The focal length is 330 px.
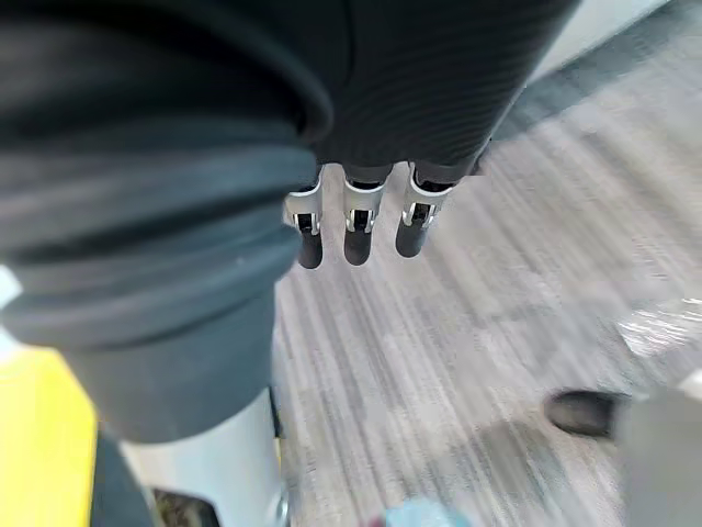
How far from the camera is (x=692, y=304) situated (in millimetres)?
455

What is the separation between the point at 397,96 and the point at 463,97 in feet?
0.044

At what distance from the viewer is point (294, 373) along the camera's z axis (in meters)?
0.739

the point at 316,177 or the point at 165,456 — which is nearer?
the point at 165,456

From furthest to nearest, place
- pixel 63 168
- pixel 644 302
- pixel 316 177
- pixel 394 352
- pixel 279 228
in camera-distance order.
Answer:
pixel 394 352, pixel 644 302, pixel 316 177, pixel 279 228, pixel 63 168

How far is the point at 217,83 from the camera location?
0.046 metres

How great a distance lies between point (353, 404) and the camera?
25.58 inches

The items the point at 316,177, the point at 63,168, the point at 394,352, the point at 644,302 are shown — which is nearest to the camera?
the point at 63,168

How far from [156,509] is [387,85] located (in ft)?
0.331

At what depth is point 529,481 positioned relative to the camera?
19.00 inches

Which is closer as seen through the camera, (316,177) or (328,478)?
(316,177)

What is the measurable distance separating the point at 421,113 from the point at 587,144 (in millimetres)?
702

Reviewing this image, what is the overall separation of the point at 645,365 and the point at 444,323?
285 millimetres

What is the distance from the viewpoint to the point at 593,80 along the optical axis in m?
0.615

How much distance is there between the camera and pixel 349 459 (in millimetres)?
620

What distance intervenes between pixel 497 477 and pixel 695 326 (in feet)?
1.152

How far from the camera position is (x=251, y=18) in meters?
0.044

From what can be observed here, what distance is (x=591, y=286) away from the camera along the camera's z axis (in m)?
0.521

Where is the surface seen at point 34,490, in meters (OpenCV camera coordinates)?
(-0.321, 0.221, 0.334)

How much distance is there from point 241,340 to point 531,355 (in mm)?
579

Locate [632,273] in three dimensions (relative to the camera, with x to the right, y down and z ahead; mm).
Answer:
(443, -6, 500)

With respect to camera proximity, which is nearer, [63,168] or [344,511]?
[63,168]

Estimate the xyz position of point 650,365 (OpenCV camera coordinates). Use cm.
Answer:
(43.5, 12.3, 45.8)
